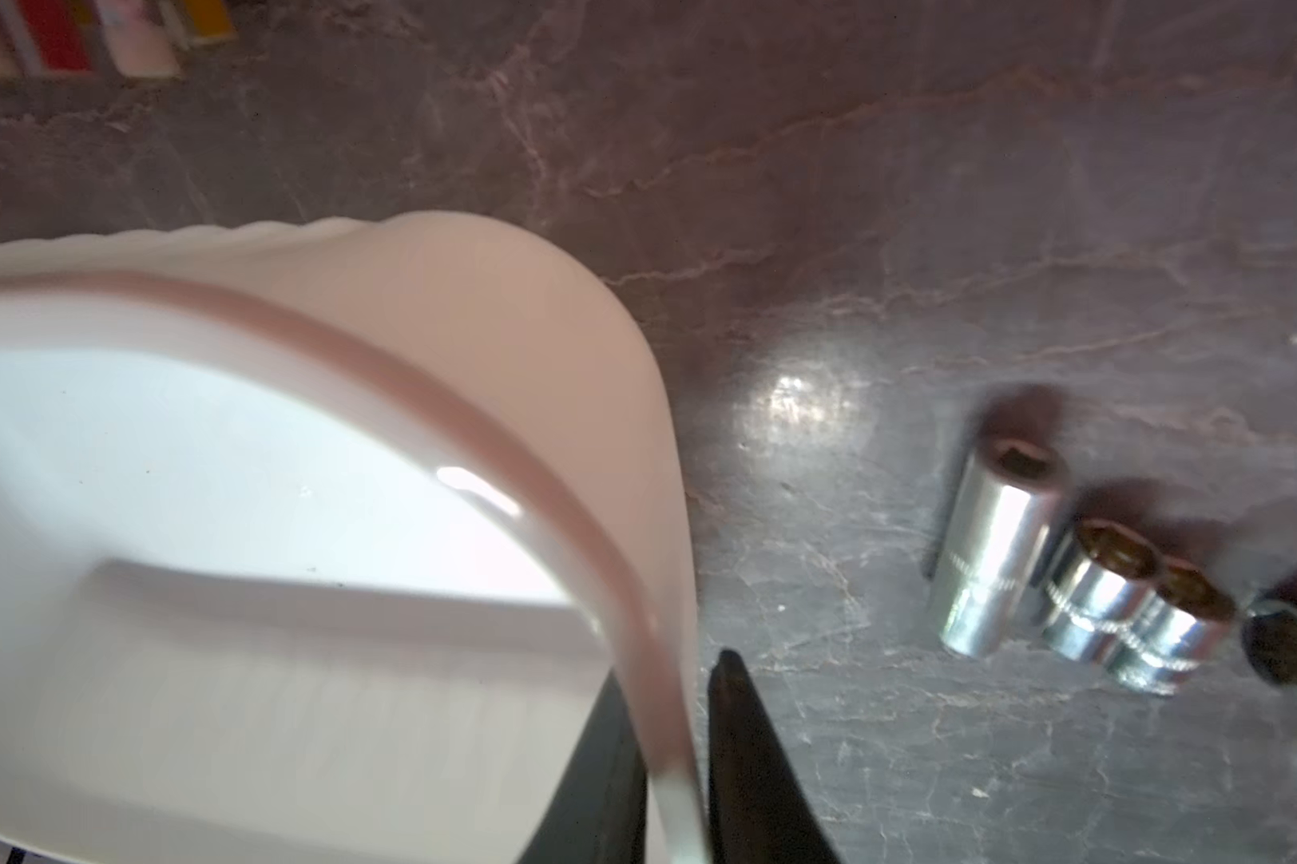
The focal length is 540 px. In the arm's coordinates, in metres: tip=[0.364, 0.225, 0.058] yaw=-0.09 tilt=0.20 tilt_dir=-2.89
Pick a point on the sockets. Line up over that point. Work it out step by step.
Sockets: pixel (1099, 589)
Where the gripper would land: (709, 503)
Gap right in the image ≈ 0.082 m
Gap up in the image ≈ 0.002 m
Image right, in the arm's axes = (cos(yaw), sin(yaw)) = (cos(-0.09), sin(-0.09)) = (0.996, -0.090)
Image up, in the arm's axes = (-sin(yaw), cos(yaw)) = (0.090, 0.996)
Move = gap right · image right + gap up · image up = 0.082 · (0.996, -0.090) + 0.002 · (0.090, 0.996) = (0.082, -0.005) m
Target = tip + move = (0.364, 0.225) + (0.082, -0.005) = (0.446, 0.220) m
Distance to move = √(0.082² + (-0.005)²) = 0.082 m
Already lined up (within 0.02 m)? 0.082 ≥ 0.02, so no
